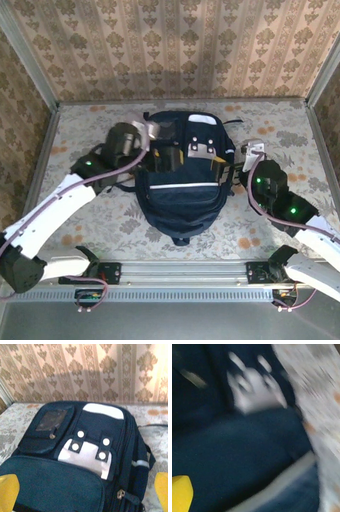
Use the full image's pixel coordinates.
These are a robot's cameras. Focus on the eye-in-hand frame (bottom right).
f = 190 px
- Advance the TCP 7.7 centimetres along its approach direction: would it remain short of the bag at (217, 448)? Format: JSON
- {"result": true}
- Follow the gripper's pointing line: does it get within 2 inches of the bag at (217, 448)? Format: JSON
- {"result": false}
